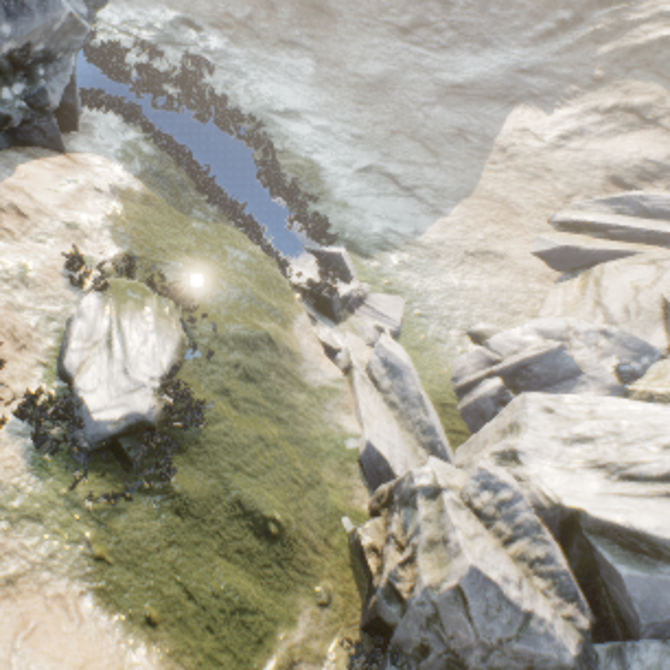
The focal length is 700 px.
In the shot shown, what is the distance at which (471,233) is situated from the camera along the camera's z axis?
81.6 ft

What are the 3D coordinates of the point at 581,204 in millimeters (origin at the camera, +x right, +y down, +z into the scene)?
(9047, -5131, 27579)

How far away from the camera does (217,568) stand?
11.2 m

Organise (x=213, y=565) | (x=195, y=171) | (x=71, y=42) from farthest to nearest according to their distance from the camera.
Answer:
(x=195, y=171), (x=71, y=42), (x=213, y=565)

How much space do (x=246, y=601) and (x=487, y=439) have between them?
7.50 meters

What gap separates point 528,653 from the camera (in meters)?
11.5

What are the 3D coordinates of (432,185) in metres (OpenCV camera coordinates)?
(3.48, -5.67, 26.13)

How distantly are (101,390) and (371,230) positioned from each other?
13334mm

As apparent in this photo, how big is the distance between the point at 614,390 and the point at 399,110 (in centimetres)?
1524

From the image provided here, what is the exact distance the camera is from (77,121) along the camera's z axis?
17757 mm

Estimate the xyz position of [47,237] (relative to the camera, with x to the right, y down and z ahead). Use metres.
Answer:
(-5.67, -1.90, 12.98)

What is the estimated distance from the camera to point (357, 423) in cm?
1590

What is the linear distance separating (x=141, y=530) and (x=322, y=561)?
11.3ft

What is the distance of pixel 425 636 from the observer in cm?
1176

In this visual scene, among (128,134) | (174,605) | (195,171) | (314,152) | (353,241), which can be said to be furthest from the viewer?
(314,152)

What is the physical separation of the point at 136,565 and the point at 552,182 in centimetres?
2313

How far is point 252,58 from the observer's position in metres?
27.1

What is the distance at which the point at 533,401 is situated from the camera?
54.4 feet

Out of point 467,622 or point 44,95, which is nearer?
point 467,622

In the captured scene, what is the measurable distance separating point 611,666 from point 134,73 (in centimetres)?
2081

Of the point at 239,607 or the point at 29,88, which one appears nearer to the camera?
the point at 239,607

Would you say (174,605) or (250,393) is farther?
(250,393)

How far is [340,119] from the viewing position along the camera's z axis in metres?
27.0
